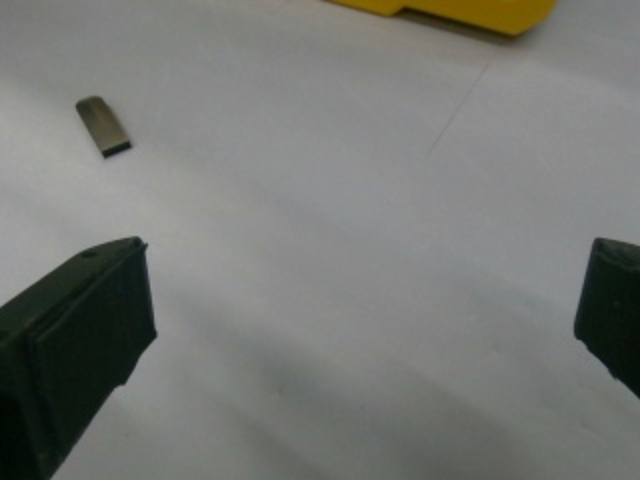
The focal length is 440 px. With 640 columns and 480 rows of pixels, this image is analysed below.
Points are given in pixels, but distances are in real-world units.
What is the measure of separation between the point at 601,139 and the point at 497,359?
0.114m

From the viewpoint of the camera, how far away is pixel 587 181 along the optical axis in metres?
0.164

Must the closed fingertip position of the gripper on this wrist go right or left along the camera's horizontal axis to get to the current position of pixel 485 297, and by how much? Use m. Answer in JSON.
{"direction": "right", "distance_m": 0.041}

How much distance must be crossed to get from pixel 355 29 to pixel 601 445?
0.212 meters

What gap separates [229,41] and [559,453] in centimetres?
22.4

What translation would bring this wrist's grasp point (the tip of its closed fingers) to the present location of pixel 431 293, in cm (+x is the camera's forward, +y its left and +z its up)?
(2.5, -2.4, -1.0)

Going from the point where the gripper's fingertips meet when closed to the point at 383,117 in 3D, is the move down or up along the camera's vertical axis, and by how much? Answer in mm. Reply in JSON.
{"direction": "up", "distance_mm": 60}

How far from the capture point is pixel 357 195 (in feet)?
0.532

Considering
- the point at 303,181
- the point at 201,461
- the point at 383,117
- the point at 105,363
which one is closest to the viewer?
the point at 105,363

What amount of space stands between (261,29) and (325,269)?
0.510 ft

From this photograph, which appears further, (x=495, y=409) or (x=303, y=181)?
(x=303, y=181)

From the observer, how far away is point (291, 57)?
0.216 m

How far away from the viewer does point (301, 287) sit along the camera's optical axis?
139 millimetres

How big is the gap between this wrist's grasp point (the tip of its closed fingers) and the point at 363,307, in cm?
2.7

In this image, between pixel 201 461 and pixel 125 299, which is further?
pixel 201 461

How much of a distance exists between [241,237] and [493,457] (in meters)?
0.100

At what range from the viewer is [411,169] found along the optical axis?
16.9 centimetres

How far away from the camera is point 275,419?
0.116 m

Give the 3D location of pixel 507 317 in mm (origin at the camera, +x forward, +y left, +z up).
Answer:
(132, -57, -24)

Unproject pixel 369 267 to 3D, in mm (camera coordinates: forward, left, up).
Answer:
(143, -16, -9)

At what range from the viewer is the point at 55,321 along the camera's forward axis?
0.202ft

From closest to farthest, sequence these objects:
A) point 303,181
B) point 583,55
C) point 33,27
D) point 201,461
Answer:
point 201,461, point 303,181, point 583,55, point 33,27

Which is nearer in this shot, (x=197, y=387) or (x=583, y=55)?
(x=197, y=387)

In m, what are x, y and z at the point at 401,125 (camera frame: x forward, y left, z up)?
(0.185, -0.035, 0.049)

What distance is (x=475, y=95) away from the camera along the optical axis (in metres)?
0.196

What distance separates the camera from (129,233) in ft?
0.502

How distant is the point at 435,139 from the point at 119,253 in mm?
138
